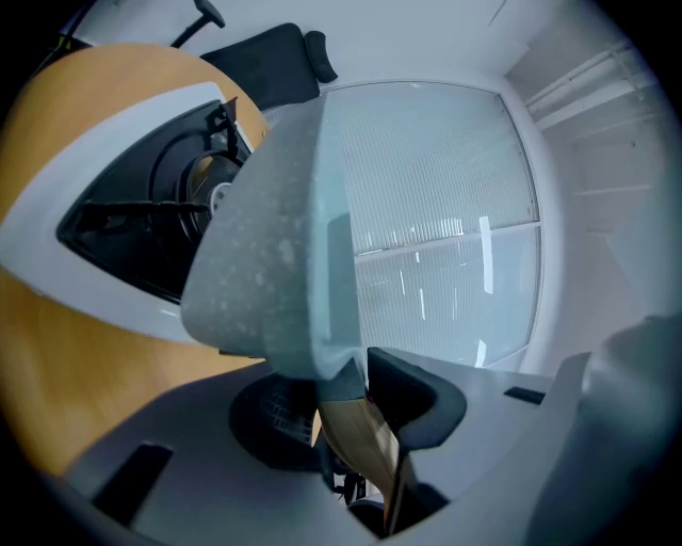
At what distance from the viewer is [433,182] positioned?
71.3cm

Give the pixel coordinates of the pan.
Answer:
(266, 246)

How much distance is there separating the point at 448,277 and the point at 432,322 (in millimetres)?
286

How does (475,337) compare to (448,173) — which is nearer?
(448,173)

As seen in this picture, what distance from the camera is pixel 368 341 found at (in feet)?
3.035

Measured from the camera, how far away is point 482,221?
2.402 feet

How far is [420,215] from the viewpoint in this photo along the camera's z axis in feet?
2.485

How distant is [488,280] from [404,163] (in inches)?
33.83

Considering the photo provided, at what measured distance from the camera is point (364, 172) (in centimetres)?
72.8

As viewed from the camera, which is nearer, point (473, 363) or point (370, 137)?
point (370, 137)

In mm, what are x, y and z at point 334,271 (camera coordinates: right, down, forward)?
(-8, 0, 157)

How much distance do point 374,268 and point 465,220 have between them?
1.912 ft

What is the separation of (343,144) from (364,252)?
0.576 metres

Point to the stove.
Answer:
[96,180]

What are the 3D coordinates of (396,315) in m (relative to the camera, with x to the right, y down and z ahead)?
(0.315, 0.250, 0.879)

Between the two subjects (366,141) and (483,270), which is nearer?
(366,141)

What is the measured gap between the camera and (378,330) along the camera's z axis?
90.5 cm

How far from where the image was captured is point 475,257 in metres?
0.779

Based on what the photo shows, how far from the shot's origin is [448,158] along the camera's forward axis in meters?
0.673
